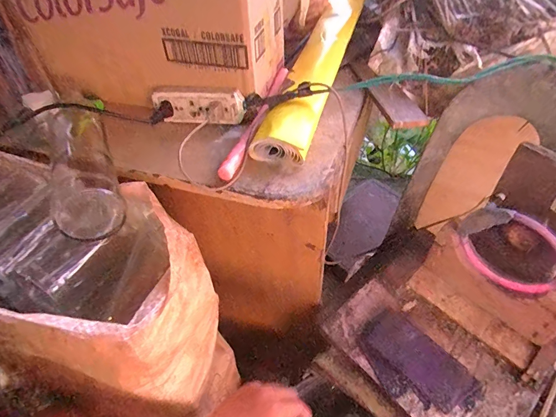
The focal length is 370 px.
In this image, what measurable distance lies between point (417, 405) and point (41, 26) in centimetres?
80.5

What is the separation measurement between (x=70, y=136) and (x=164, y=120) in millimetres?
136

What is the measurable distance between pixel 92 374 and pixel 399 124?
527 mm

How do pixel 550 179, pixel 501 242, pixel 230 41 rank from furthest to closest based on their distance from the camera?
pixel 501 242 → pixel 550 179 → pixel 230 41

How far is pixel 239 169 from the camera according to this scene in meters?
0.467

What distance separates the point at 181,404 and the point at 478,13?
70.7 cm

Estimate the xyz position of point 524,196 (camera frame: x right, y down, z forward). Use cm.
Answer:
(37.2, -1.8, 56.1)

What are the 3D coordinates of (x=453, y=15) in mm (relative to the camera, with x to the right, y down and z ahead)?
(279, -307, 591)

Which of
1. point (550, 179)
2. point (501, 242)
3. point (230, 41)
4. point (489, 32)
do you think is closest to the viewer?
point (230, 41)

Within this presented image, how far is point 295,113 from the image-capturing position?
19.96 inches

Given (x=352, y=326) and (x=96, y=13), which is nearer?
(x=96, y=13)

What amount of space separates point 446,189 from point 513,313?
877 mm

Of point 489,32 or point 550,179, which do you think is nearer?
point 550,179

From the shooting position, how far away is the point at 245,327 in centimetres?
76.5

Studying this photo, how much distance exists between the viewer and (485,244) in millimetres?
672

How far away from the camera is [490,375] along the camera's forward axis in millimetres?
566

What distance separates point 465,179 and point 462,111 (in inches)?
32.39

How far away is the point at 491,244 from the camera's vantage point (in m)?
0.666

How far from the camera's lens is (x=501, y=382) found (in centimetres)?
55.7

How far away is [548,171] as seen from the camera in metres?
0.521

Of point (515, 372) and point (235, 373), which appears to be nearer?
point (515, 372)

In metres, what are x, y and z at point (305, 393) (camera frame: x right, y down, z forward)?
(0.053, 0.353, 0.706)

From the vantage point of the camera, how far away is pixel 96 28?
0.574m
